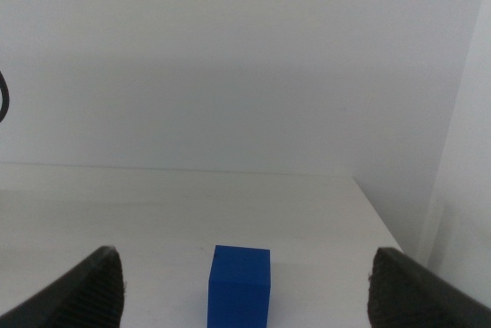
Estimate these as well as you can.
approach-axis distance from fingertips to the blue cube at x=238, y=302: 17.2 centimetres
